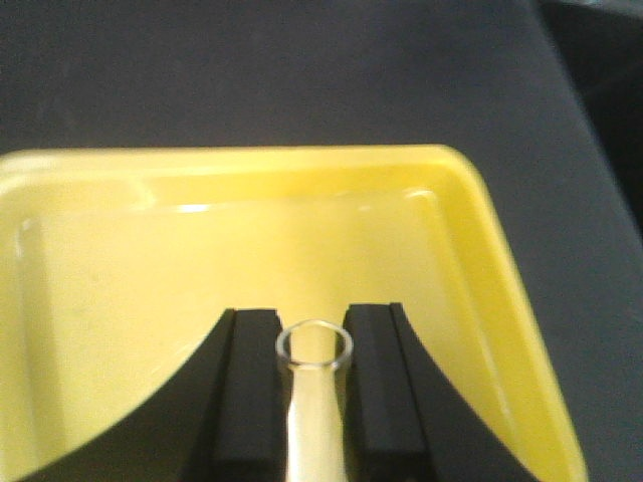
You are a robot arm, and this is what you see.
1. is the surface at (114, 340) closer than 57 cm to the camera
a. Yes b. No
a.
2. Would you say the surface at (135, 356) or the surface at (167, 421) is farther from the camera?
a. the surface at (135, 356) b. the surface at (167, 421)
a.
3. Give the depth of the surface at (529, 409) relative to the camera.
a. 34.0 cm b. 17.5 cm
a.
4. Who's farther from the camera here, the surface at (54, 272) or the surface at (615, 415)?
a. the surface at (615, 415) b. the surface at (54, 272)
a.
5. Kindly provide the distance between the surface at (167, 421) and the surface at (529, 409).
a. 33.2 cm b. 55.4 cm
a.
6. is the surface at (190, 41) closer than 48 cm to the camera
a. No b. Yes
b.
